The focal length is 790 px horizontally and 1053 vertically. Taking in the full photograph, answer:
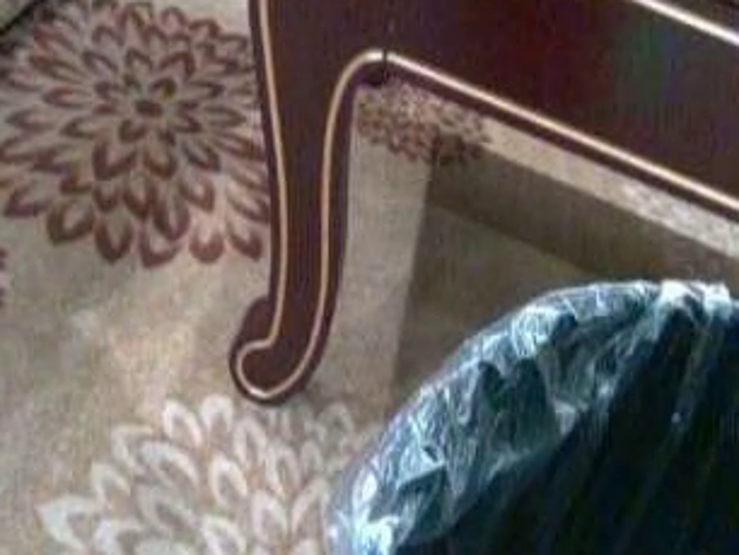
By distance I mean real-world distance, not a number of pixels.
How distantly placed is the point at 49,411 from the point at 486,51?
0.476 m

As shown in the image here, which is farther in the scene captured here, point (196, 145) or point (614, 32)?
point (196, 145)

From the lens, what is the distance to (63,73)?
3.737ft

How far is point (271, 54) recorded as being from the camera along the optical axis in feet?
2.217

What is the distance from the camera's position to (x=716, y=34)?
2.041 feet

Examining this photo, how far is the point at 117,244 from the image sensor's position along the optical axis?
931 millimetres

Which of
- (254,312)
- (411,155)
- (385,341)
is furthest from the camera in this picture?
(411,155)

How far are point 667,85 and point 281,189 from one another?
1.071 feet

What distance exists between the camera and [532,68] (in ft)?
2.135

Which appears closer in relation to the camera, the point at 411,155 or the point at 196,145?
the point at 196,145

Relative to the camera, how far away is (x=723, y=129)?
64.7 centimetres

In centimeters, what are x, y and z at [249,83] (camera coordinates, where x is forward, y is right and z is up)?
(127.4, -19.4, 23.2)

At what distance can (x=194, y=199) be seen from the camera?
1.035 m

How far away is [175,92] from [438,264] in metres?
0.447

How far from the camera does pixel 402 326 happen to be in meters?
0.988

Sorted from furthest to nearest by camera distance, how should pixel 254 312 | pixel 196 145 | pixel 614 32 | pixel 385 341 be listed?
1. pixel 196 145
2. pixel 385 341
3. pixel 254 312
4. pixel 614 32

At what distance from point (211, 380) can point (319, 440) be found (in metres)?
0.127

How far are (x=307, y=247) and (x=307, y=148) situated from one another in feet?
0.246

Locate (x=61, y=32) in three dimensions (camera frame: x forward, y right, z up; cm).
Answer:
(121.0, -47.8, 28.3)

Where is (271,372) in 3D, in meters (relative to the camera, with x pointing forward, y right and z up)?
(0.805, -0.103, -0.074)

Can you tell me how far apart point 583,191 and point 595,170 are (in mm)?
82

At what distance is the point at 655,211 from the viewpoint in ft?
4.584
